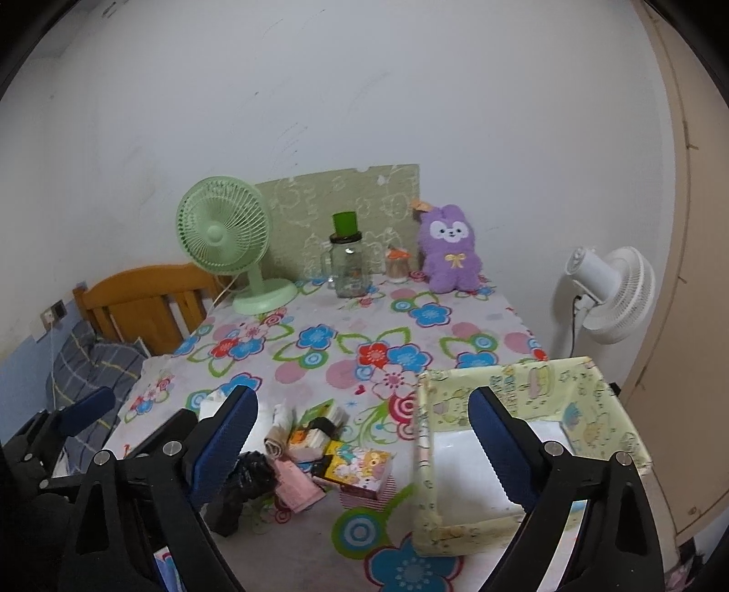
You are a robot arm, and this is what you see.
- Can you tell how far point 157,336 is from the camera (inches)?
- Somewhere near 34.1 in.
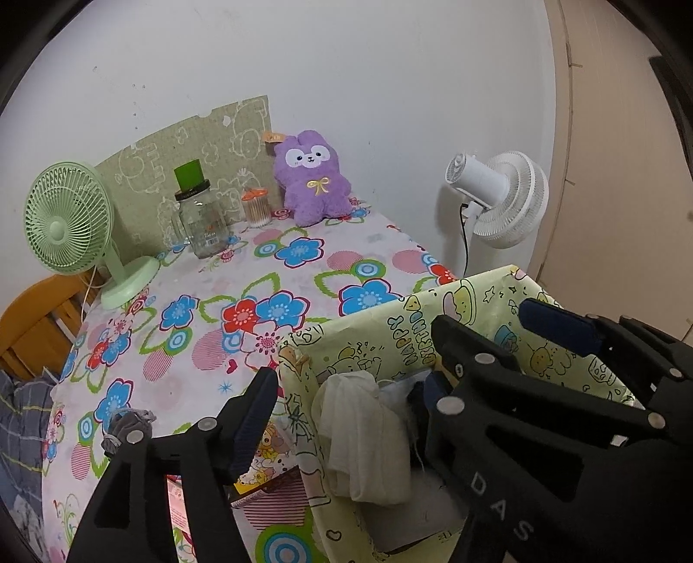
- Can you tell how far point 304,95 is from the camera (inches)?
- Somewhere near 17.9 in.
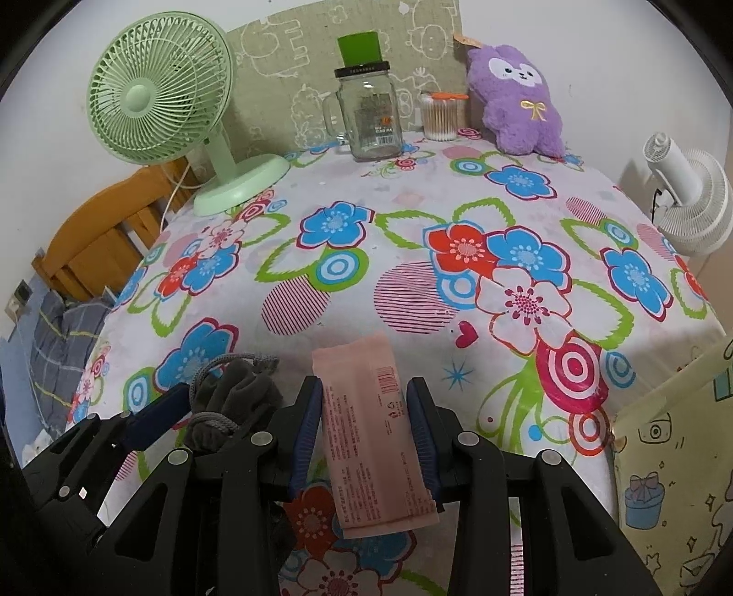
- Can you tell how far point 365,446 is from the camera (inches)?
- Somewhere near 4.2 in.
